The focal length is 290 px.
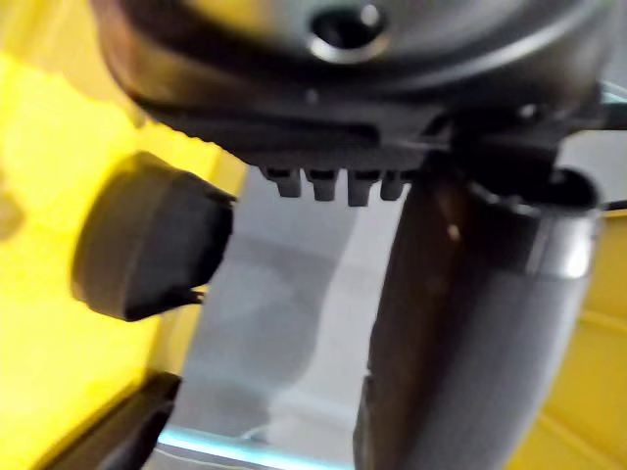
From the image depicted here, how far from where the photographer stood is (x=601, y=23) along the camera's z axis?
38 millimetres

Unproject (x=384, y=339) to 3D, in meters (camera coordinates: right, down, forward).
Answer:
(0.013, 0.020, 0.068)

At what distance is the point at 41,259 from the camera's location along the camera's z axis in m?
0.174

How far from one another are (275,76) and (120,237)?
213 millimetres

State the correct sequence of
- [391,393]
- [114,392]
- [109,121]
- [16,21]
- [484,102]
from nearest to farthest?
[484,102]
[391,393]
[16,21]
[109,121]
[114,392]

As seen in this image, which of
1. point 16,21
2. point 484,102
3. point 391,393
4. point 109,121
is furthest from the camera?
point 109,121

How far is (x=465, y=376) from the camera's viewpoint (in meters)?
0.051

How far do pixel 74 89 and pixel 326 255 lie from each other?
30.39 inches

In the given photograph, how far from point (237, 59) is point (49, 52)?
0.173 meters

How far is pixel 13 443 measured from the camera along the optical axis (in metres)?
0.182

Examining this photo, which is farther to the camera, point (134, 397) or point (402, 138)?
point (134, 397)

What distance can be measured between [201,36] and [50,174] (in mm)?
186

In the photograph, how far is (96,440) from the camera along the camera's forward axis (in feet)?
0.961

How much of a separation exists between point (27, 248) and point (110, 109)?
0.098 metres

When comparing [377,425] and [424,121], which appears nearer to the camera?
[424,121]

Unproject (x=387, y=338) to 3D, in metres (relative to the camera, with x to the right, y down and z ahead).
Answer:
(0.013, 0.019, 0.066)

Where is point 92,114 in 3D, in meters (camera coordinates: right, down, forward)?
(-0.141, -0.083, 0.177)

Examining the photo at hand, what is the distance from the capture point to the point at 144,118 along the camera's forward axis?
0.757 ft

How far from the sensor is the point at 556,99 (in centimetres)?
4.2

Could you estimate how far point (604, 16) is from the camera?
3.7 cm

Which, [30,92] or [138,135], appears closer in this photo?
[30,92]

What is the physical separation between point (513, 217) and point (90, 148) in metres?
0.233

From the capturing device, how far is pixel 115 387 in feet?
1.032
